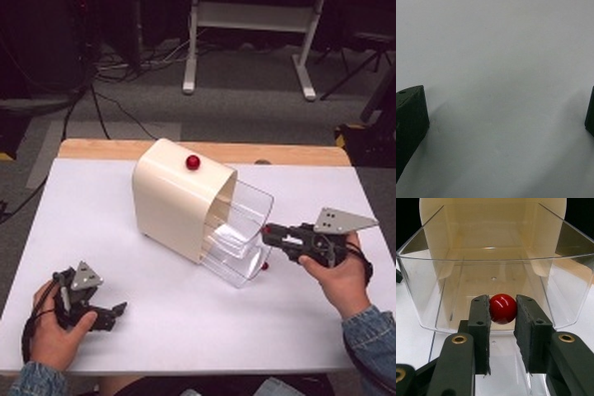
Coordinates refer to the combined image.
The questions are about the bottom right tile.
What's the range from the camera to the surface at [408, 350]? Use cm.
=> 24.0 cm.
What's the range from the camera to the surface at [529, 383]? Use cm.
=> 20.8 cm.
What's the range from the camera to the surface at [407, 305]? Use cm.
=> 31.8 cm.
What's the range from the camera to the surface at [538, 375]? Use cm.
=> 21.6 cm.
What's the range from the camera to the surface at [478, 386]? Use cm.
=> 20.3 cm.
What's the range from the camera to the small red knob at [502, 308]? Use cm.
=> 10.0 cm.
